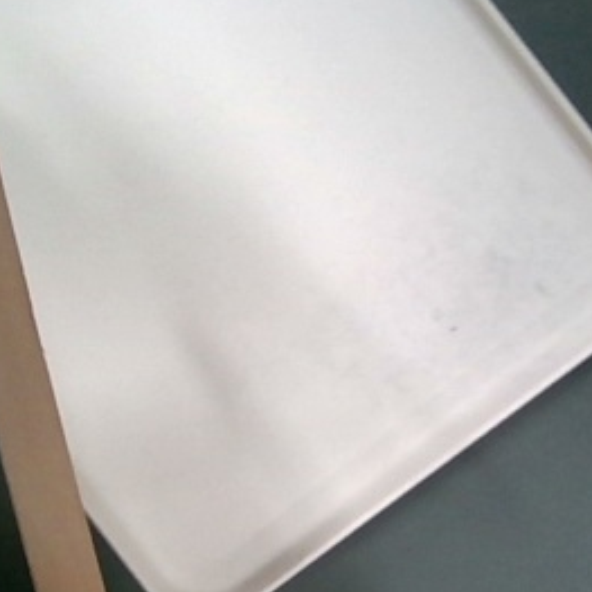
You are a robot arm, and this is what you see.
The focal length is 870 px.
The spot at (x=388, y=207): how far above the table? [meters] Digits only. 0.000
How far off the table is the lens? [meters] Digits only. 0.369
